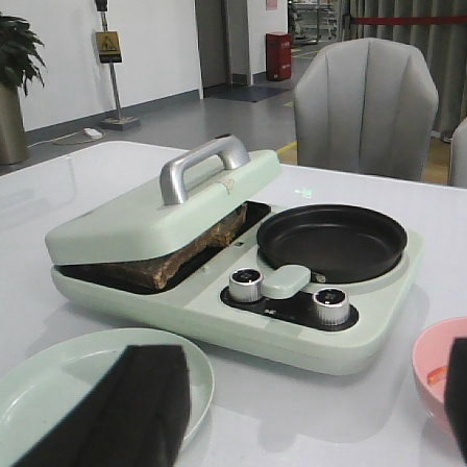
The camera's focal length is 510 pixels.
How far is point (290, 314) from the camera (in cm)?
45.3
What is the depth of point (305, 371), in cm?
47.5
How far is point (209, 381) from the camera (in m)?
0.44
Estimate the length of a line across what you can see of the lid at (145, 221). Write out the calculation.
True size ≈ 26.1 cm
Edge pixels: (72, 264), (267, 150)
Size in the image = √((267 - 72)² + (264 - 150)²) = 226 px
